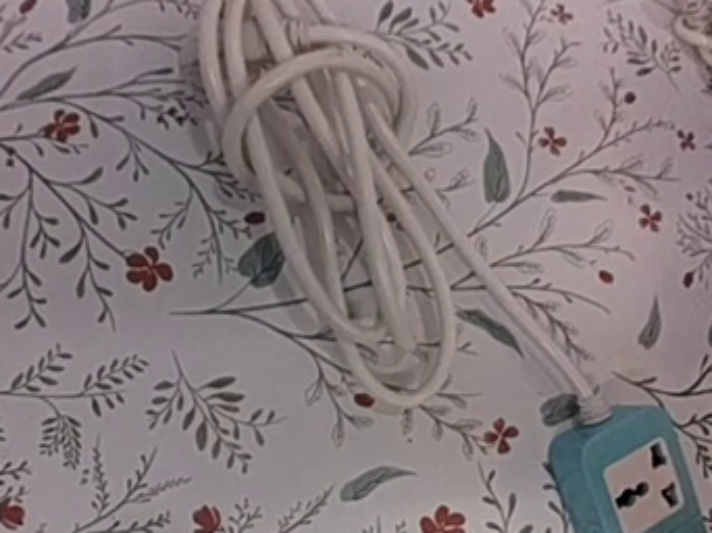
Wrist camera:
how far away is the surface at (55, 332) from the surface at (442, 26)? 227 mm
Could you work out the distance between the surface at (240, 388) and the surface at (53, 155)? 129 mm
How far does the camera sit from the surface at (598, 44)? 348 mm
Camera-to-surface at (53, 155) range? 284 mm
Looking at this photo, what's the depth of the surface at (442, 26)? 332 mm
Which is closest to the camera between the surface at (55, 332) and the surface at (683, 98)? the surface at (55, 332)
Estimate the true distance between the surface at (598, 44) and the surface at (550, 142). 70 mm
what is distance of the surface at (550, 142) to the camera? 329 mm
